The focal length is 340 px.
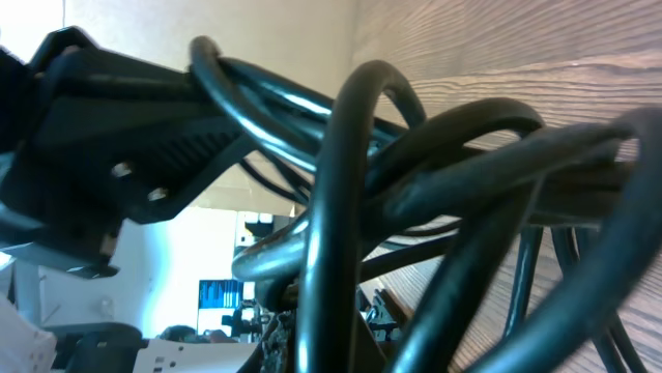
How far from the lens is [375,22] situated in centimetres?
75.3

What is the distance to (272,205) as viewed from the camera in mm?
936

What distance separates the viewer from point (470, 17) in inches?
16.85

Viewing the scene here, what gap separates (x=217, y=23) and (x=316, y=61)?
260 millimetres

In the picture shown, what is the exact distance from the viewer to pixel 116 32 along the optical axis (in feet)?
2.509

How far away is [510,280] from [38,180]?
0.370 meters

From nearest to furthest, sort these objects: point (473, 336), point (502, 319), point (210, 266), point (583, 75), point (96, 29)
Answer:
point (583, 75) < point (502, 319) < point (473, 336) < point (96, 29) < point (210, 266)

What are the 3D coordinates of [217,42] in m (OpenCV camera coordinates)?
(-0.280, -0.352, 0.819)

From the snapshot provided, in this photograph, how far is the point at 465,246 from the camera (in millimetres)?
68

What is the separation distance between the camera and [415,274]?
50.9 cm

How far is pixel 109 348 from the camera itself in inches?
13.49

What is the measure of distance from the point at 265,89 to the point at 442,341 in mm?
93

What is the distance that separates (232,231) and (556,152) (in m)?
3.585

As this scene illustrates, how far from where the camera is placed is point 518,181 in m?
0.069

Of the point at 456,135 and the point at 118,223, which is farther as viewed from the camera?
the point at 118,223

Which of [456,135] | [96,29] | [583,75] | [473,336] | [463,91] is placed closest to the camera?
[456,135]

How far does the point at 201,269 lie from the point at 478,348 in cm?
347.0

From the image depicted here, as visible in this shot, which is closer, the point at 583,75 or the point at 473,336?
the point at 583,75

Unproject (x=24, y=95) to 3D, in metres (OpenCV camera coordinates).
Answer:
(-0.119, -0.035, 0.129)

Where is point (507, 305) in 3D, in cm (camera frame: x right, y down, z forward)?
(17.7, 12.0, 33.9)

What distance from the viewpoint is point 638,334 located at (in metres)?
0.231

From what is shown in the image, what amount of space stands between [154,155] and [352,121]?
0.102 meters

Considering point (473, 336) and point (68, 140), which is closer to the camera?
point (68, 140)
